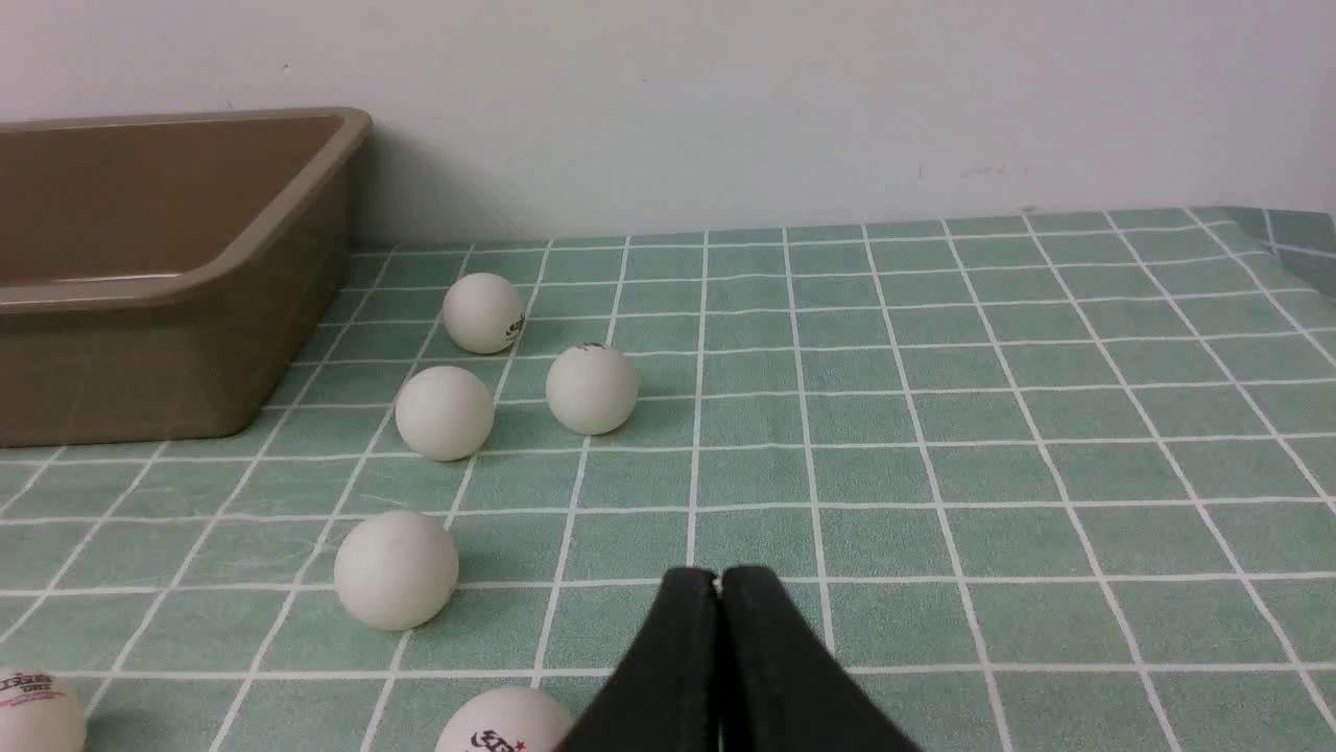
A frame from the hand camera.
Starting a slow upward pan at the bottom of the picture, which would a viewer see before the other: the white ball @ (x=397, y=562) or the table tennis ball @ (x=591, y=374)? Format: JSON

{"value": "the white ball"}

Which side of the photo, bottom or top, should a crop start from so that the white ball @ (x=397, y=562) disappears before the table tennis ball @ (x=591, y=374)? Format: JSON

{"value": "bottom"}

